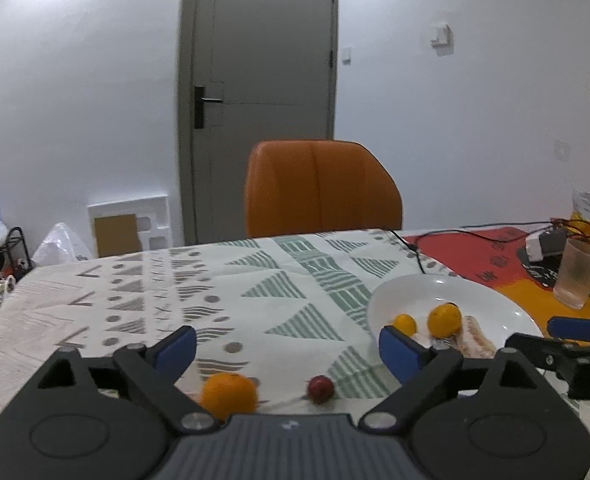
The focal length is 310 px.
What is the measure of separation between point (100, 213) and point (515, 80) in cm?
185.5

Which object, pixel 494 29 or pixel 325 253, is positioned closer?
pixel 325 253

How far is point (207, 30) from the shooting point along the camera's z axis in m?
1.307

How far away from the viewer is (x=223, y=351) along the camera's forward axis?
276 millimetres

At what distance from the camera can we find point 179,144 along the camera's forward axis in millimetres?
1483

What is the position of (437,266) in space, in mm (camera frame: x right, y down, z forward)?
(220, 39, 448)

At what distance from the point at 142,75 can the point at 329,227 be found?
124.5 centimetres

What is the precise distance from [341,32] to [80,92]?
4.753ft

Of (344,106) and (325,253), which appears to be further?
(344,106)

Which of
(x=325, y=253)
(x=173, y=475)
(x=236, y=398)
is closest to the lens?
(x=173, y=475)

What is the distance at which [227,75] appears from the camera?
1.441 meters

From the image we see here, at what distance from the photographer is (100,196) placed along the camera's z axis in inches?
55.49

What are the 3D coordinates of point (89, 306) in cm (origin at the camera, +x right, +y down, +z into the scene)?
(-25.7, 8.0, 32.3)

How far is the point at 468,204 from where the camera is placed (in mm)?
950

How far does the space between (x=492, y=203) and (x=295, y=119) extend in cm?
116.2

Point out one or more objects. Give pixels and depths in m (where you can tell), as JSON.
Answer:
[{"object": "orange chair", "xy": [322, 187], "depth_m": 0.851}, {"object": "small red fruit", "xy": [320, 389], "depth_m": 0.225}, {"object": "frosted cup", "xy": [578, 271]}]

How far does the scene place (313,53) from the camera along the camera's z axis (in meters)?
1.546

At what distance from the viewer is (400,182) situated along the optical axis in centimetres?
128.1
